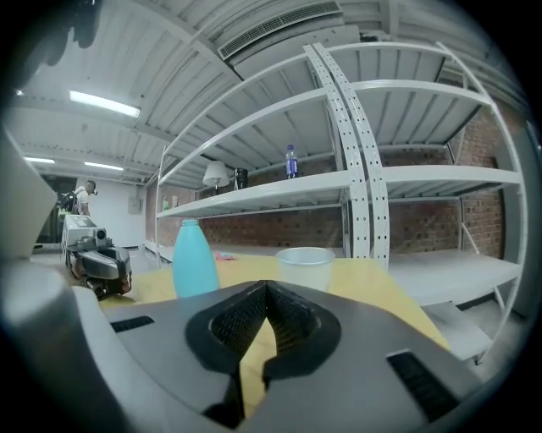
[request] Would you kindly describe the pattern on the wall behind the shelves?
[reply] The wall has a pattern of reddish-brown bricks.
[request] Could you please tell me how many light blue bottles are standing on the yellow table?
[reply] There is one light blue bottle on the table.
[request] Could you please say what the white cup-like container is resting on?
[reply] On the yellow table
[request] Please tell me the depth of the container at pixel [193, 259] as seen from the camera. Measure in inches.
[reply] Roughly 7.2 inches from the viewpoint.
[request] How far is the point at [381, 211] from me, looking through this camera, in inches?
[reply] It's roughly 12.3 inches from the lens.
[request] What distance is the point at [189, 194] from the camera at, in inches?
[reply] Estimated at 80.0 inches.
[request] Are the camera and the point at [251, 161] more than 20 inches apart? Write 1 for yes and 0 for no.
[reply] 1
